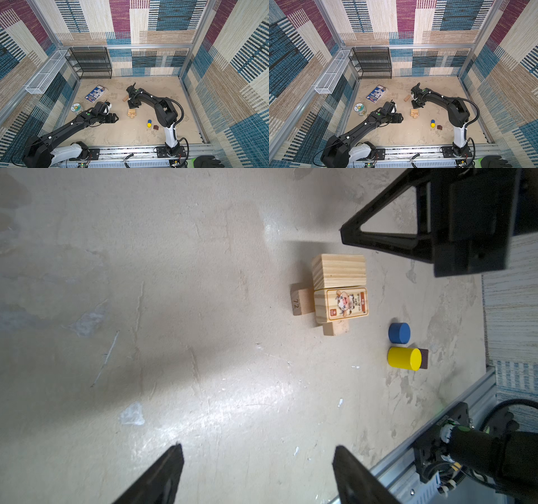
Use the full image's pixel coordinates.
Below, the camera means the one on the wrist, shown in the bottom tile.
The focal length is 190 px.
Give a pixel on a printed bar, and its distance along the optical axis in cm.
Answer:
(341,304), 18.1 cm

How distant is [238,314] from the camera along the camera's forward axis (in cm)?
18.1

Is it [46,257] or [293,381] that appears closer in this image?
[46,257]

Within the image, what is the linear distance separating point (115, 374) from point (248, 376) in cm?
10.7

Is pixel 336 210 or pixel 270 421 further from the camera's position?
pixel 336 210

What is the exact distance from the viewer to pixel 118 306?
0.461ft

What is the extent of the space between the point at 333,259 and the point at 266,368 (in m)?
0.118

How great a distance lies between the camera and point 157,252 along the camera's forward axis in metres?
0.151

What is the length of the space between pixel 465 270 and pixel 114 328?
0.230 metres

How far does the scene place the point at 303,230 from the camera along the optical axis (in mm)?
215

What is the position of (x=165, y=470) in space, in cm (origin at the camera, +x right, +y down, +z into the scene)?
(-3.7, 5.2, 7.4)

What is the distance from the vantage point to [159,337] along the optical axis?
153mm

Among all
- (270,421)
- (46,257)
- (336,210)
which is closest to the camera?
(46,257)

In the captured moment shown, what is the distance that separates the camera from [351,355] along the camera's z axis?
0.253 metres

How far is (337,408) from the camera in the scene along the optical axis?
24.1cm

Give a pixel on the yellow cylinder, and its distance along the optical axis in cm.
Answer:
(404, 358), 26.8 cm

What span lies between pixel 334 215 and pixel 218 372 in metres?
0.225

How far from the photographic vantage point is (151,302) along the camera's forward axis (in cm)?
15.0

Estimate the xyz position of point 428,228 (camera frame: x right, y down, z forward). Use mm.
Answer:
(119, -66, 131)
